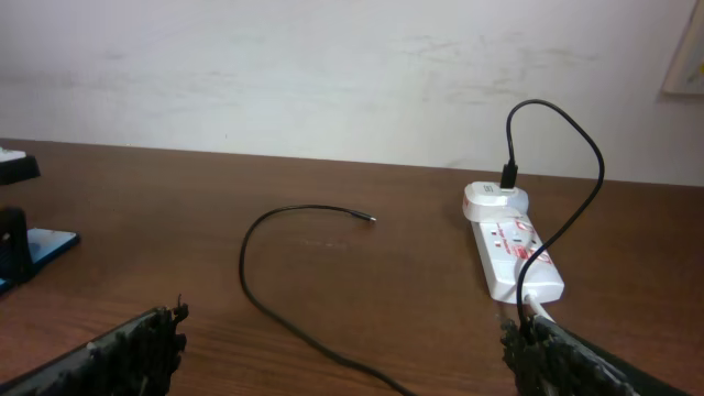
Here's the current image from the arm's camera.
further back: the surface at (169, 376) or the surface at (480, 99): surface at (480, 99)
the surface at (196, 248) or the surface at (220, 297) nearer camera: surface at (220, 297)
true distance the surface at (196, 248) to the surface at (220, 297) (cm): 10
the surface at (65, 73) depth (from camera) (cm): 68
the surface at (454, 352) depth estimate (cm): 30
sensor-to-surface at (102, 75) distance (cm): 67
